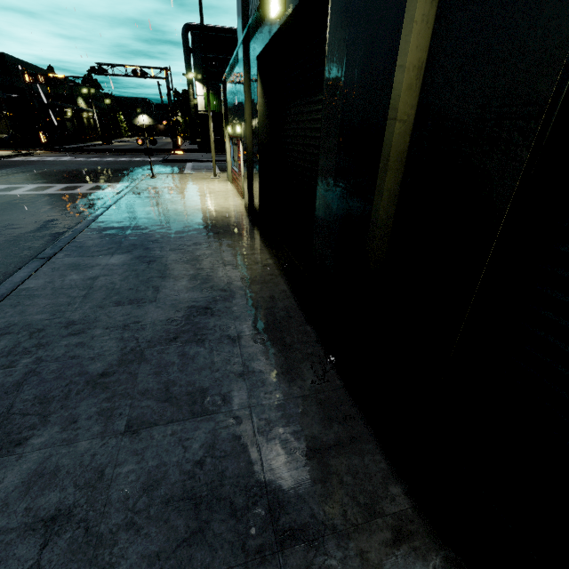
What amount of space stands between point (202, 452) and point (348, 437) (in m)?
1.40

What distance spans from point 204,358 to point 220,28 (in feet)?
176

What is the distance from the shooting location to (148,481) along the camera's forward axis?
241 centimetres

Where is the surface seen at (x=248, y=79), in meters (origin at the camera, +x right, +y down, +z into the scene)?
(-1.07, -6.09, 8.45)

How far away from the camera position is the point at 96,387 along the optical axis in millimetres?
3271

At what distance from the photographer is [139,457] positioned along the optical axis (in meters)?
2.58

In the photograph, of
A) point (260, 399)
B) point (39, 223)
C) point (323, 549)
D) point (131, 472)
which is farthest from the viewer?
point (39, 223)

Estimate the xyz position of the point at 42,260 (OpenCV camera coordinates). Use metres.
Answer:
(-5.34, -0.52, 6.27)

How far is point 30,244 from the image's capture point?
7.96 meters

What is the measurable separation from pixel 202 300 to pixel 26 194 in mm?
14911

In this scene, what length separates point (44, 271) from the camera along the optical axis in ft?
19.2

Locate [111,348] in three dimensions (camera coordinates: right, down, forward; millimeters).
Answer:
(-2347, 863, 3861)

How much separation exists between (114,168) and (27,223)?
55.5ft

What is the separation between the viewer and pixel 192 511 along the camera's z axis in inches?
87.5

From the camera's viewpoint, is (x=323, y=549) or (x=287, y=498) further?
(x=287, y=498)

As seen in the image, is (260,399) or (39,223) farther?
(39,223)

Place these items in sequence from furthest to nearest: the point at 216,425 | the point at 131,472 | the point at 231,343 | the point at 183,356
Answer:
the point at 231,343 > the point at 183,356 > the point at 216,425 > the point at 131,472

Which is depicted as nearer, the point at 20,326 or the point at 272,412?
the point at 272,412

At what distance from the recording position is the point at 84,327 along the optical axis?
13.9 ft

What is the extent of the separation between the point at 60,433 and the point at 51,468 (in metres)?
0.36

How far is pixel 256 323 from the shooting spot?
4445mm

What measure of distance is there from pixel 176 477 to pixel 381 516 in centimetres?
171

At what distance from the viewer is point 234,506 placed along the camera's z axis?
226 centimetres
